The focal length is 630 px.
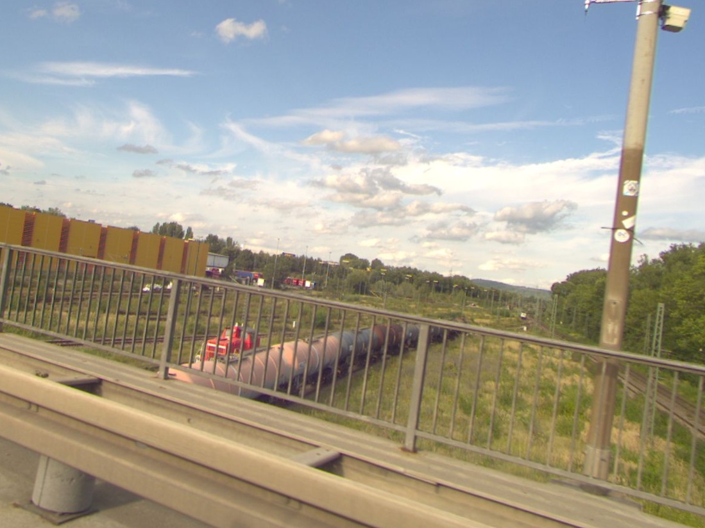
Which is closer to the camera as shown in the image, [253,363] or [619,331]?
[619,331]

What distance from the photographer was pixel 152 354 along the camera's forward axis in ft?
186

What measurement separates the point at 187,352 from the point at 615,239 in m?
61.3

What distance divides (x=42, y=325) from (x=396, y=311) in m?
4.00

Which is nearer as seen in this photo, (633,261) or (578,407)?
(633,261)

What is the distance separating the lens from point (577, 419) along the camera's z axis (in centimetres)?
5110

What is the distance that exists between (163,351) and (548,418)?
35594 mm

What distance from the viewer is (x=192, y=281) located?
5901 mm

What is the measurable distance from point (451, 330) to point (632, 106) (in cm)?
204

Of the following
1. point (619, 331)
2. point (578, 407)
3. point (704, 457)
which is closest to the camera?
point (619, 331)

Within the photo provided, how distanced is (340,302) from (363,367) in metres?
69.6

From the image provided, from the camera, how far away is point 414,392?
6049cm

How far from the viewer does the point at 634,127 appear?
487 cm

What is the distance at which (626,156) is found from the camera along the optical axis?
4812 millimetres

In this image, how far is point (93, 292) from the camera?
638cm

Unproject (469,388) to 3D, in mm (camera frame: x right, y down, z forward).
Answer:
(11639, 12268, 67696)

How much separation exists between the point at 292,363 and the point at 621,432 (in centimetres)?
2616

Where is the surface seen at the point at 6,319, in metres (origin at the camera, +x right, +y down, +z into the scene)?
(-3.99, 0.63, 6.86)

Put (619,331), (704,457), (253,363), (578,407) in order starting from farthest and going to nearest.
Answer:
1. (578,407)
2. (704,457)
3. (253,363)
4. (619,331)

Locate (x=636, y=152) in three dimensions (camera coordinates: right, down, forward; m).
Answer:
(2.01, -0.78, 4.85)

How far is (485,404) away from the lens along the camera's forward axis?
54.8 m

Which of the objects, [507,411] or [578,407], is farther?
[578,407]

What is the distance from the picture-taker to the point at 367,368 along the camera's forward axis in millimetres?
74162
